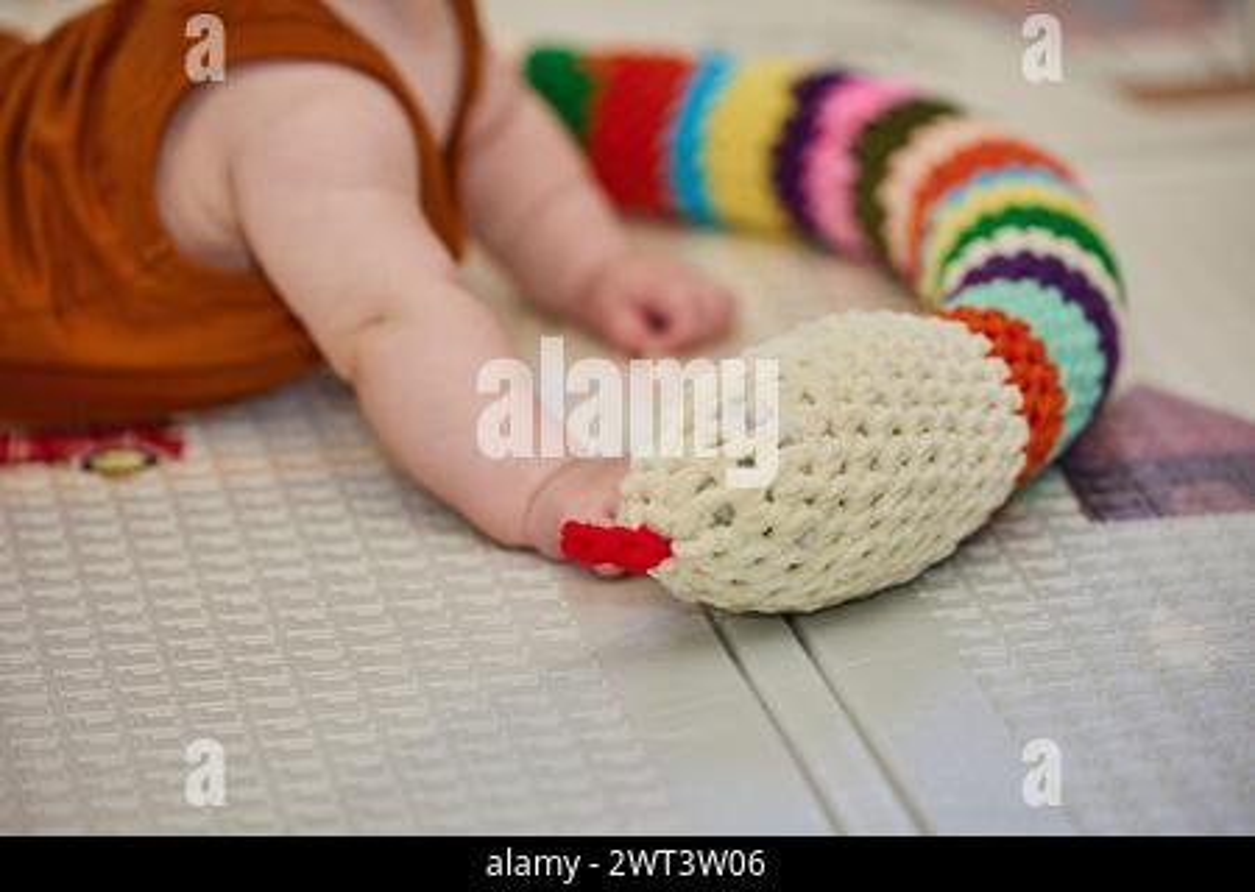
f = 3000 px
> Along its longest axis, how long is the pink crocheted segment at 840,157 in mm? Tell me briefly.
Somewhere around 72mm.
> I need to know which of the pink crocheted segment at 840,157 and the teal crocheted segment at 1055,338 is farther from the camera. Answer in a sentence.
The pink crocheted segment is further away.
